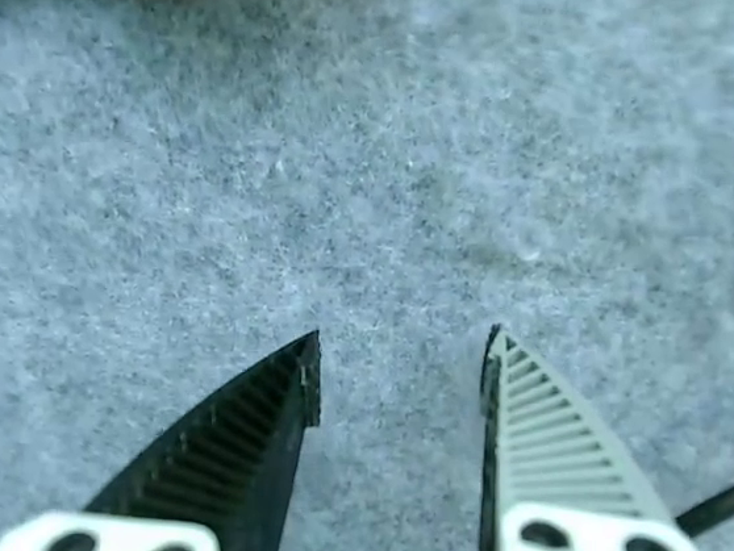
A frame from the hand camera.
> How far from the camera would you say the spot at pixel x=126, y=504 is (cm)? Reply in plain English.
Maybe 8.1 cm.
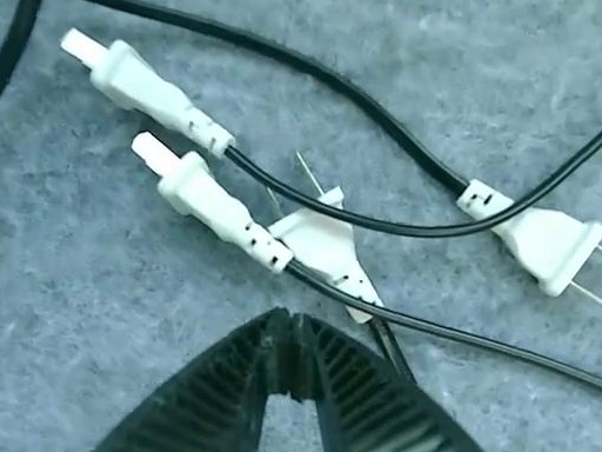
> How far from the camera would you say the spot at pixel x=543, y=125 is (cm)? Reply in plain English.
Maybe 15.3 cm.
